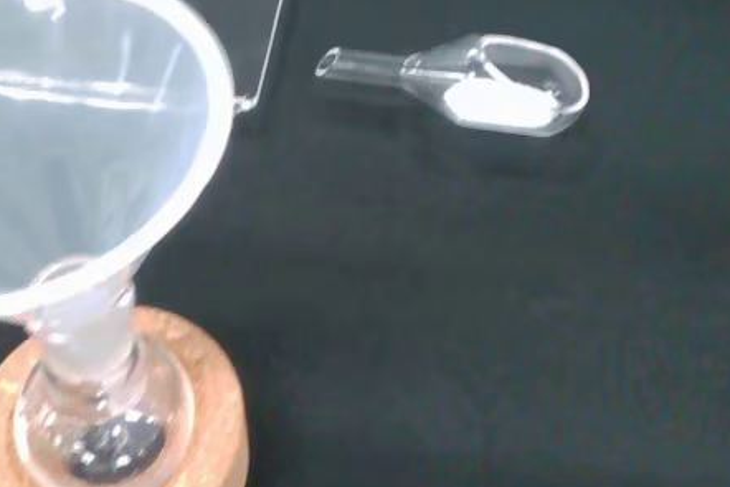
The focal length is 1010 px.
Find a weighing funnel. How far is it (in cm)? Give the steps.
Pixel: (496, 88)
Edge pixels: (323, 58), (588, 96)
Span in the image = sqrt((588 - 323)^2 + (96 - 58)^2) = 268 px
True span ≈ 10.8 cm
Depth = focal length * true span / span in the image = 1010 * 10.8 / 268 = 40.7 cm
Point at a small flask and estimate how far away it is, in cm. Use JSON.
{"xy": [93, 421], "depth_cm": 27.4}
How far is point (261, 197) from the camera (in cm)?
38.2
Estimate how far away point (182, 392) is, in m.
0.294
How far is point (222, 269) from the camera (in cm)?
36.2
